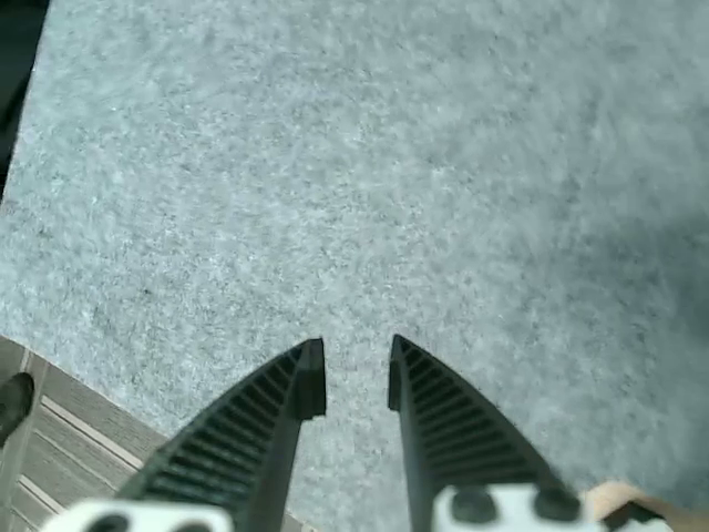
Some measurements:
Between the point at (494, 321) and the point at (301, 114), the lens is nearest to the point at (494, 321).
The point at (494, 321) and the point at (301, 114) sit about 15.1cm from each other.
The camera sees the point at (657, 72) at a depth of 20.8cm.
